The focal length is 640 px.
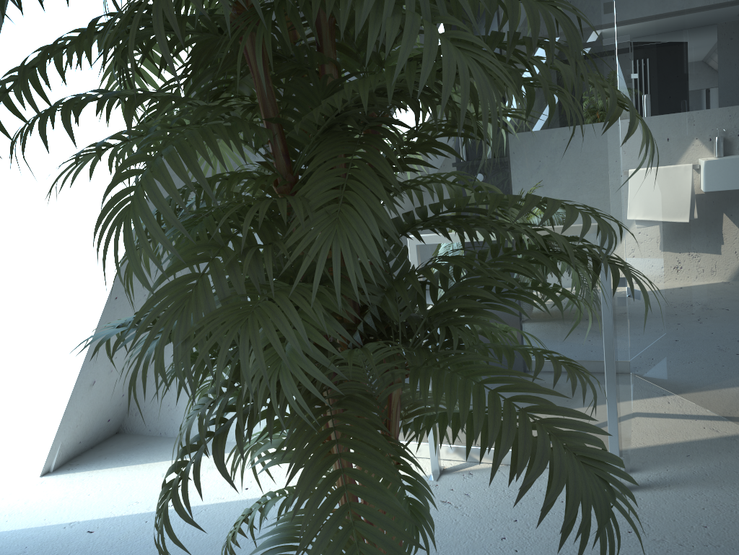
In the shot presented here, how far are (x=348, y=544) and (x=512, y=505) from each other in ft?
3.85

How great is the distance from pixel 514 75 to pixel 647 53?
2080 mm

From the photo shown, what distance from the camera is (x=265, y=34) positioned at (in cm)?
79

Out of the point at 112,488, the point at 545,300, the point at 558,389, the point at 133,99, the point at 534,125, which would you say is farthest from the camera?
the point at 112,488

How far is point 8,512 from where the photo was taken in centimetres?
237

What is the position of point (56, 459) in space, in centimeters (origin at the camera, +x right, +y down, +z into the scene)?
(-130, 76, 267)

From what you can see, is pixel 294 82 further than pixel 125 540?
No

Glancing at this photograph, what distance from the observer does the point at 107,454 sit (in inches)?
110

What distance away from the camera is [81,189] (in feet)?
7.35

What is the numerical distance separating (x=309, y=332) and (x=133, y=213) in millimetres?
263

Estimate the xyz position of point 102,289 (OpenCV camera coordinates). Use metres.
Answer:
(-0.96, 0.04, 2.30)

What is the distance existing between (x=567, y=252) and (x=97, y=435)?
250 centimetres

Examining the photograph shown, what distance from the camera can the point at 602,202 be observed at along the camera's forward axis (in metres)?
2.00

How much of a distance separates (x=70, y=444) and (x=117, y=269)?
2276 mm

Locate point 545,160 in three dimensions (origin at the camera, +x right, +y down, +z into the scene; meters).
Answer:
(0.56, -0.37, 2.04)

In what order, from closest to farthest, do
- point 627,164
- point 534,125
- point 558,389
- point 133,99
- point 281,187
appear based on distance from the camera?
point 133,99 → point 281,187 → point 534,125 → point 558,389 → point 627,164

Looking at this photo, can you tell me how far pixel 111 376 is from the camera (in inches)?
105

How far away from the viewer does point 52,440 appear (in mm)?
2569

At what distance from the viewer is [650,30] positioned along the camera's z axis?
256cm

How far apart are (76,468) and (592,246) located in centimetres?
245

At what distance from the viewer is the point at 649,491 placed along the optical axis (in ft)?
6.64

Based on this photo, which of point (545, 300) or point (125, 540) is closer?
point (545, 300)
